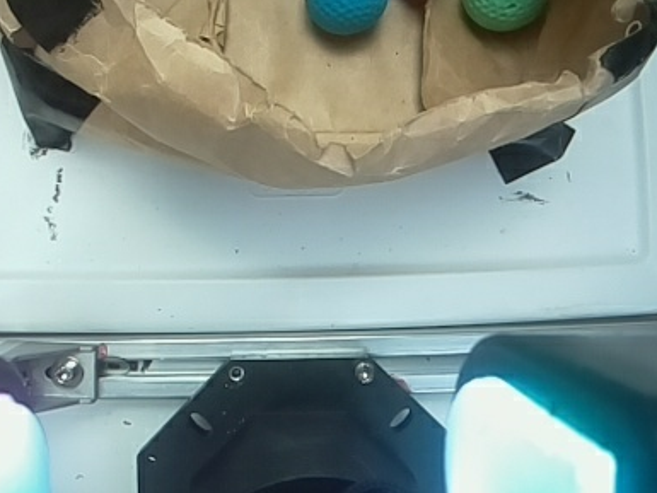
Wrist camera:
the spot at (406, 350) depth	291 millimeters.
brown paper bag position in the image	(222, 98)
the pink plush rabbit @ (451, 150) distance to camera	Not in the image.
